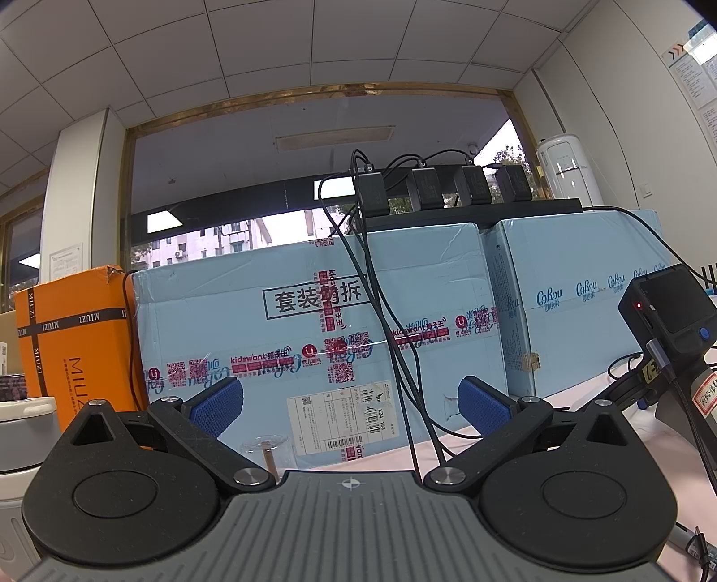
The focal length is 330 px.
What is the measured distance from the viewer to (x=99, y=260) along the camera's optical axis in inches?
66.13

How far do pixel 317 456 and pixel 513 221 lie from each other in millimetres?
445

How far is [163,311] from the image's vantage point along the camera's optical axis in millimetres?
380

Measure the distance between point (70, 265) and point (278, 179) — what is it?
2.694 metres

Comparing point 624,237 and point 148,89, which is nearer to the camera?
point 624,237

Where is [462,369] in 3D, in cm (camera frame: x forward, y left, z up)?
(42.8, -15.3, -9.3)

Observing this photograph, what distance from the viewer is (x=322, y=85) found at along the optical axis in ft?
7.279

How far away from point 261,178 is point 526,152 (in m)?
2.841

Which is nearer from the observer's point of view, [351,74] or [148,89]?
[148,89]

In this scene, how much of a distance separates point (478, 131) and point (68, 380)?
3.927 m

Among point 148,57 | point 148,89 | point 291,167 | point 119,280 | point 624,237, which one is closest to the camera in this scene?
point 119,280

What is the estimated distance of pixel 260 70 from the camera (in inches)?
74.14

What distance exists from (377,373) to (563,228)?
39.5cm

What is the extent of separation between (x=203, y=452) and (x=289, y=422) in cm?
34.6

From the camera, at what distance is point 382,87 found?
2.312 metres

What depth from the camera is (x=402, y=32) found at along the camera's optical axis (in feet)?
5.550

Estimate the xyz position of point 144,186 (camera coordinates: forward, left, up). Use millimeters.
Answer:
(2995, 2205, 1230)

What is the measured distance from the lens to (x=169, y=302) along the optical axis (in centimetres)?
38.3

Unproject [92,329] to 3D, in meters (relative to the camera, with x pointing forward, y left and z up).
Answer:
(0.336, 0.328, -0.038)

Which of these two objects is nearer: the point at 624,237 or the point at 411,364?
the point at 411,364

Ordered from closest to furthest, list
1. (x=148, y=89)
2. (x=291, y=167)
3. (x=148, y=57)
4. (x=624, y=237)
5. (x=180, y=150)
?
(x=624, y=237) → (x=148, y=57) → (x=148, y=89) → (x=180, y=150) → (x=291, y=167)

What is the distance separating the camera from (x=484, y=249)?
48.6cm

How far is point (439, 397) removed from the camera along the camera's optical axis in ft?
1.373
